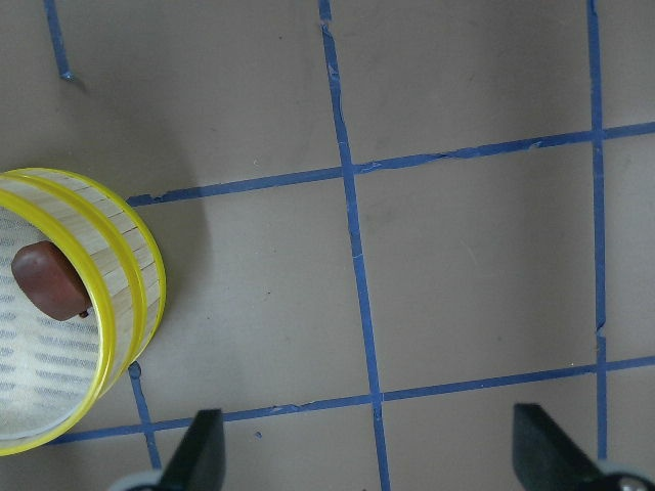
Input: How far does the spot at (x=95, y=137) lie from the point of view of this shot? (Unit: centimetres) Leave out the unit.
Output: 44.8
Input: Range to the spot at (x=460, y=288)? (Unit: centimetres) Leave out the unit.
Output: 48.0
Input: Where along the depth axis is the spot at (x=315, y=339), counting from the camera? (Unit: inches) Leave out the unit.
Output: 19.3
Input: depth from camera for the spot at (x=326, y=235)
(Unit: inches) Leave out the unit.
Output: 18.4
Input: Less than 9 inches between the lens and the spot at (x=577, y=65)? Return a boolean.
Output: false
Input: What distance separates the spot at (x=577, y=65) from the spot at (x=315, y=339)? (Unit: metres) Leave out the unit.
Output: 0.360
